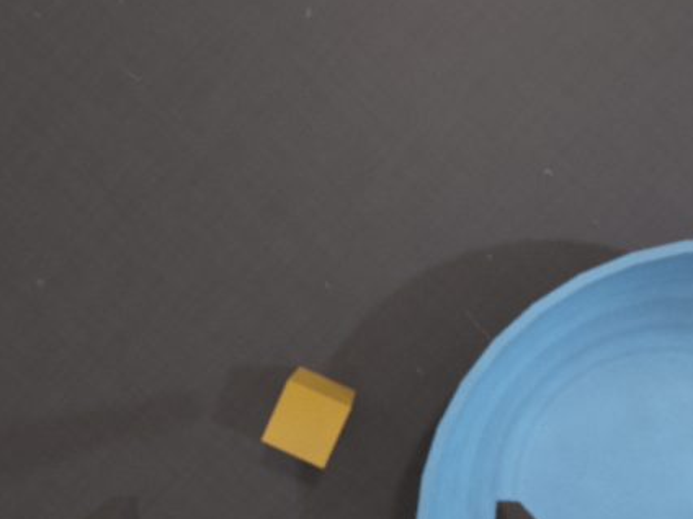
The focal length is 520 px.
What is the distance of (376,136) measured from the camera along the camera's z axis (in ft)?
0.58

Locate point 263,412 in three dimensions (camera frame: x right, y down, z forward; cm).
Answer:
(-2.8, 5.3, 17.8)

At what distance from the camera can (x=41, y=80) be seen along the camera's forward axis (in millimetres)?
186

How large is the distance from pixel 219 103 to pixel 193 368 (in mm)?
91

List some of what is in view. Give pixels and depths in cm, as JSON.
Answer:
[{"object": "cube", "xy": [309, 416], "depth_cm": 15.6}, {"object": "bowl", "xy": [680, 467], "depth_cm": 16.3}]

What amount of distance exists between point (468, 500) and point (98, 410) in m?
0.13

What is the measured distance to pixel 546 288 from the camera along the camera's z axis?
171 millimetres

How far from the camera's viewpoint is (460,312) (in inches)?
6.83

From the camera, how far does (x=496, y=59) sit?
17.4cm

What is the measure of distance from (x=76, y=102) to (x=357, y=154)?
9.8 centimetres

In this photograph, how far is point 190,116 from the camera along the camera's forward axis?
18.2 cm

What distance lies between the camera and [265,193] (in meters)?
0.18

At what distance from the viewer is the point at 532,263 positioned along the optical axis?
0.17 m

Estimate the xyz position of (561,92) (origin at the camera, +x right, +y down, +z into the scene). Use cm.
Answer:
(7.1, -5.5, 17.2)
